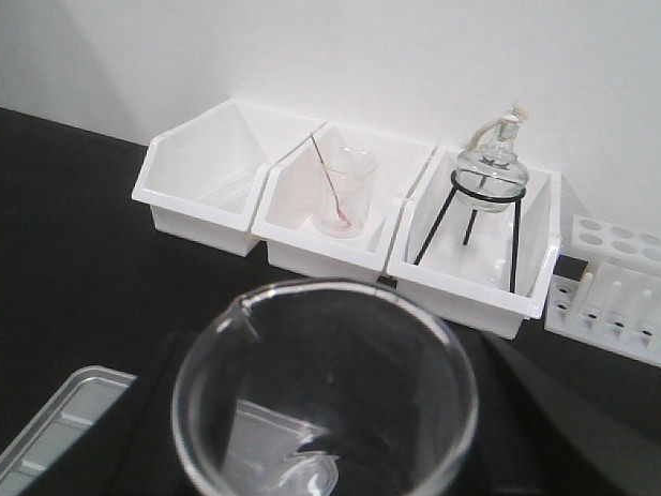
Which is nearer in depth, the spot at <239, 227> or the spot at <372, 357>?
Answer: the spot at <372, 357>
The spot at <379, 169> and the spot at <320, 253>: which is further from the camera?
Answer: the spot at <379, 169>
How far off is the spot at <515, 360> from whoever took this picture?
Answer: 0.101 m
